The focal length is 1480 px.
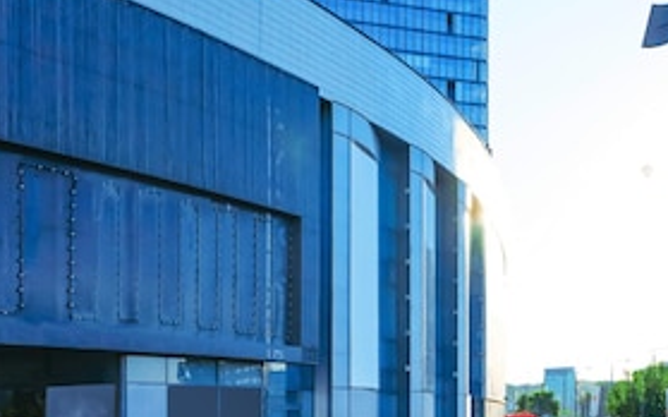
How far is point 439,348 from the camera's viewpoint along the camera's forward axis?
66.9 metres

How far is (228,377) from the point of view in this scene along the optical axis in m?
42.5

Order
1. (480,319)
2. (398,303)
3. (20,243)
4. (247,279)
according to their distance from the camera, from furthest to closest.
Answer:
(480,319) → (398,303) → (247,279) → (20,243)

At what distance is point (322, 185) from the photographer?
49974 millimetres

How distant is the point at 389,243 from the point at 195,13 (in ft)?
61.8

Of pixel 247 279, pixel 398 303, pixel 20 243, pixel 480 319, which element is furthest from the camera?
pixel 480 319

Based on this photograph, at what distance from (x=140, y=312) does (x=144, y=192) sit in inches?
123

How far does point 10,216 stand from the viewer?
109 ft

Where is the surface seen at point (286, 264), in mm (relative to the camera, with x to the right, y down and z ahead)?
(-1506, 1770, 46740)

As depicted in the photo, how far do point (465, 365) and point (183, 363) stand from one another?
32.1 metres

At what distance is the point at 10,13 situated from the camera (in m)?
32.8

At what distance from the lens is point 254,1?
45072 millimetres

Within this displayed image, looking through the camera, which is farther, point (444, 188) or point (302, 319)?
point (444, 188)

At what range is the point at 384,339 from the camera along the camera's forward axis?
187 ft

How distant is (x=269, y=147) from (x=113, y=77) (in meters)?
9.11

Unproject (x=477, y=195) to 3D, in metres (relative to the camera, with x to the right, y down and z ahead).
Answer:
(7.28, -0.67, 74.86)

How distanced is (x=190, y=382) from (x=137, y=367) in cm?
303

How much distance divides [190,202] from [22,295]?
8.02m

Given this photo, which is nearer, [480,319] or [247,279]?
[247,279]

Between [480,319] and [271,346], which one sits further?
[480,319]

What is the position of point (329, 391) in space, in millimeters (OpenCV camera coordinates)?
(-157, 6139, 49838)

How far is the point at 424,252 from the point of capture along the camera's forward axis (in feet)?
202

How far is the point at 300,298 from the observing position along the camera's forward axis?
154 feet
